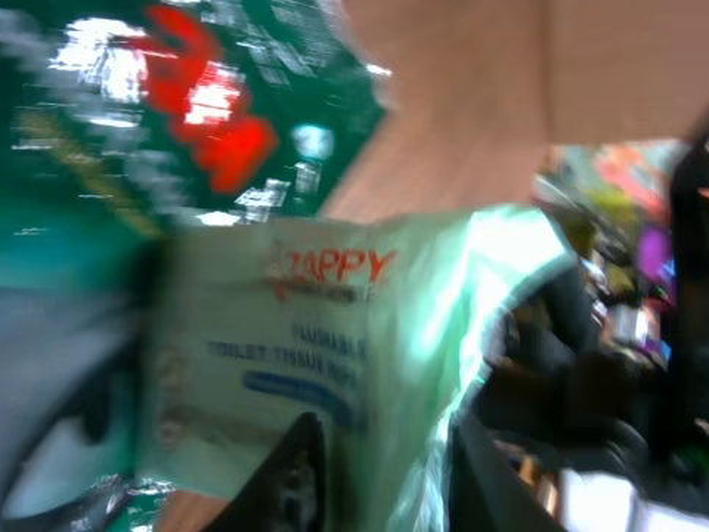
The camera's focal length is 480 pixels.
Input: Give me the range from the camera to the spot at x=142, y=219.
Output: I'd say 0.148 m.
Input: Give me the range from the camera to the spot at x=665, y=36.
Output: I'd say 0.580 m.
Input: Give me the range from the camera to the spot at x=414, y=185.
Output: I'd say 0.315 m.
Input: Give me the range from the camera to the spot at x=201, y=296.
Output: I'd say 0.130 m.
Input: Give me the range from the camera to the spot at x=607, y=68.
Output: I'd say 0.627 m.
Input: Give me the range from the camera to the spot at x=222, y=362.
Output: I'd say 0.123 m.
